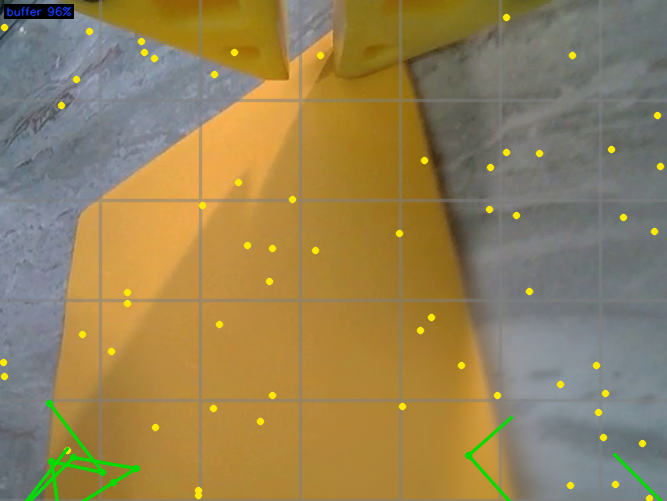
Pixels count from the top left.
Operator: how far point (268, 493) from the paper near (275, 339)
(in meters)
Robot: 0.022 m
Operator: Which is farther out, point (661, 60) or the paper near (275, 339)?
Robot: the paper near (275, 339)
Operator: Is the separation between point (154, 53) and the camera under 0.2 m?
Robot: yep
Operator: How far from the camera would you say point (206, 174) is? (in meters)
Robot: 0.109 m
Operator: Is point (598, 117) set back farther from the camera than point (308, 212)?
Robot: nope
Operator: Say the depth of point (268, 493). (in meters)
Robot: 0.073 m
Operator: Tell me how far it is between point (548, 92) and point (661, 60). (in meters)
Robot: 0.013 m
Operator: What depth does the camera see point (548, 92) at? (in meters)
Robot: 0.068 m
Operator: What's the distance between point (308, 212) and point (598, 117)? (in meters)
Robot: 0.045 m
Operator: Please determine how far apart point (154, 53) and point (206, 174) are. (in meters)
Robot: 0.059 m
